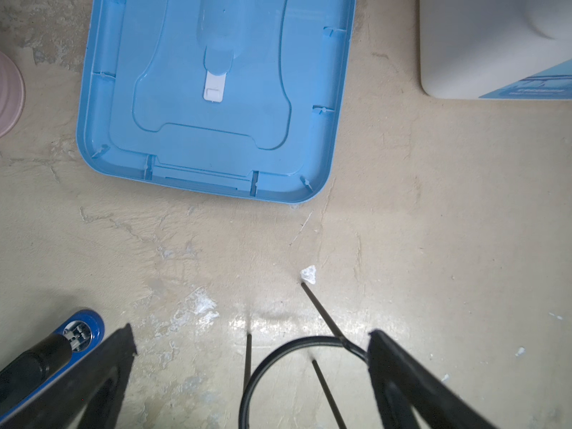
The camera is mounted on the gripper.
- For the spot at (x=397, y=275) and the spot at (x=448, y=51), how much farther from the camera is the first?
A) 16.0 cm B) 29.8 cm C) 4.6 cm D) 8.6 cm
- C) 4.6 cm
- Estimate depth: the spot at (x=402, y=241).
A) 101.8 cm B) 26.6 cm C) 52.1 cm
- B) 26.6 cm
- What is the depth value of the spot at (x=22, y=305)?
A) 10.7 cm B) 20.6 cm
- B) 20.6 cm
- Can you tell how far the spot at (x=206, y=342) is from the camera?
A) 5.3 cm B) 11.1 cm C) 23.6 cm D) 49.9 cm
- C) 23.6 cm
